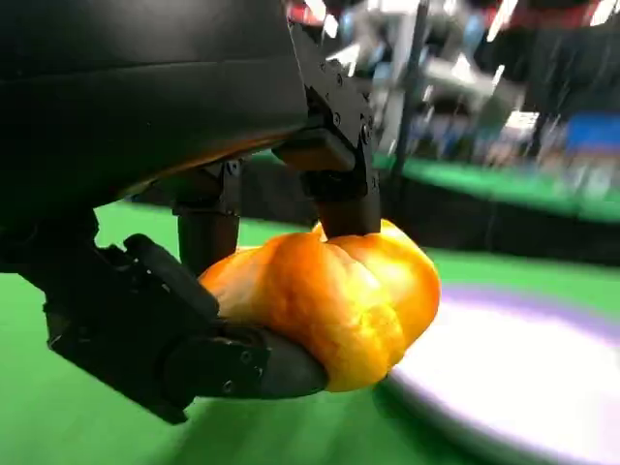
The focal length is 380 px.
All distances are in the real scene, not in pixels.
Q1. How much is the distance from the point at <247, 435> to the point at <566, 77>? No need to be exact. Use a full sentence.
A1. The point at <247, 435> and the point at <566, 77> are 103 inches apart.

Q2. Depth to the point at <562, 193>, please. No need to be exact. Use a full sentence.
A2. The image puts the point at <562, 193> at a depth of 34 inches.

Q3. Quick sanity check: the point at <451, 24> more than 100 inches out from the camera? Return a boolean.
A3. false

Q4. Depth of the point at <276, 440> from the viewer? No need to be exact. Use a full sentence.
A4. Looking through the camera, the point at <276, 440> is about 6 inches away.

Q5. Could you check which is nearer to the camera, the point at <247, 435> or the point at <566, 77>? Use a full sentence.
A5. Depth-wise, of the point at <247, 435> and the point at <566, 77>, the nearer is the point at <247, 435>.

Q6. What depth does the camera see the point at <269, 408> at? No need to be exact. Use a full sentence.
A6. The z-distance from the camera to the point at <269, 408> is 7 inches.

